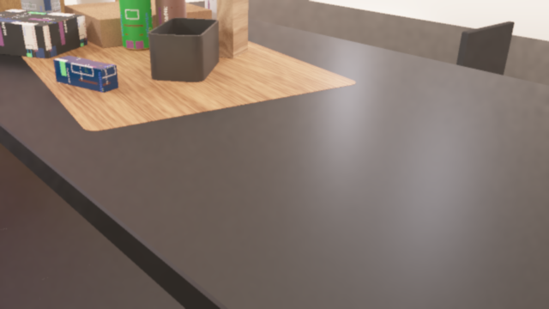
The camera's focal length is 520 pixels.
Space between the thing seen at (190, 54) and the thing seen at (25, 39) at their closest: 0.18 m
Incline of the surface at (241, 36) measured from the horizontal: 90°
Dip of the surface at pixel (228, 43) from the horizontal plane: 90°
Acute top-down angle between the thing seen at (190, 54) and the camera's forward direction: 5°
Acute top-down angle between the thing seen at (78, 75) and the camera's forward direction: 62°
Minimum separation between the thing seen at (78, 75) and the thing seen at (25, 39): 0.12 m
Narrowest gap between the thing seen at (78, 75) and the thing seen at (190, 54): 0.06 m
